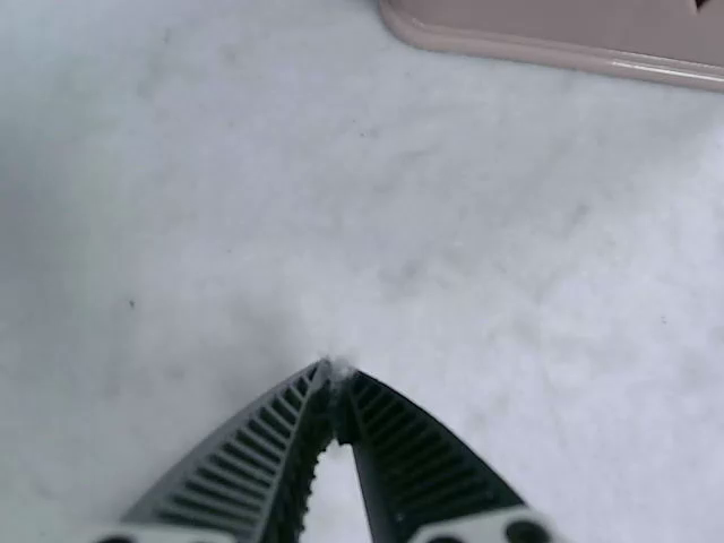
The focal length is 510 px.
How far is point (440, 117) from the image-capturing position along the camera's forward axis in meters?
0.148

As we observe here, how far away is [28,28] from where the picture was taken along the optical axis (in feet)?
0.484

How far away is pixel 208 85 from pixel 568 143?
0.344 ft

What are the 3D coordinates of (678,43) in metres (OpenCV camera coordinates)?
(0.087, -0.062, 0.139)

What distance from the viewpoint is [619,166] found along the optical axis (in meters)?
0.148

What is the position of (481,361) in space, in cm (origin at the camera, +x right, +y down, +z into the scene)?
(3.2, 2.4, 13.6)

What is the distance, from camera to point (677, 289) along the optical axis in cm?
14.3

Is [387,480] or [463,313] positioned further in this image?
[463,313]

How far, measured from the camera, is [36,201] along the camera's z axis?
0.138m

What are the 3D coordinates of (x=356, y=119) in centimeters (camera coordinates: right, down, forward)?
(-0.1, -4.3, 14.7)

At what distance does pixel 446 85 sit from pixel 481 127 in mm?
16

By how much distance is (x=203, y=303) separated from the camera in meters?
0.135

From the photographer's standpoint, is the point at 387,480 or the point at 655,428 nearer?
the point at 387,480

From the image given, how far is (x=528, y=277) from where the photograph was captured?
0.463ft

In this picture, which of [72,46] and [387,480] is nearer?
[387,480]

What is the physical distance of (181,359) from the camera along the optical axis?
0.132 meters

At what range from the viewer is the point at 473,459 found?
0.287 feet

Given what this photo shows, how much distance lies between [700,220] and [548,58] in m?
0.064

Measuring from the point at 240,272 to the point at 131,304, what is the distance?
0.029 metres

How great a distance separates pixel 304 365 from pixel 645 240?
0.101m

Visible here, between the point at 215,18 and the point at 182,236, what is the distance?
66 mm
